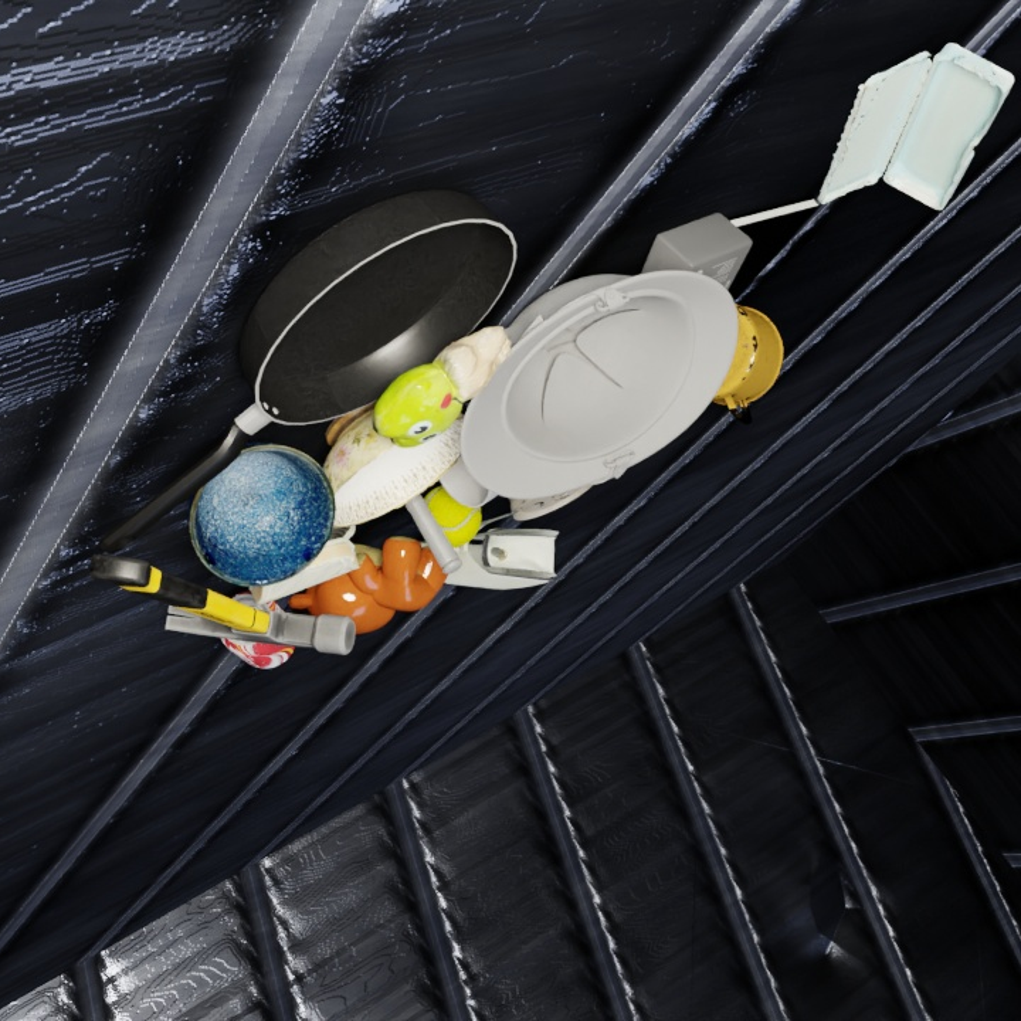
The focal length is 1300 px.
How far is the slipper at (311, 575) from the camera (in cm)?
116.1
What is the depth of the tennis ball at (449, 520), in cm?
134.7
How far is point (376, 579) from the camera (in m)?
1.289
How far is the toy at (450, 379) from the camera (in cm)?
94.8
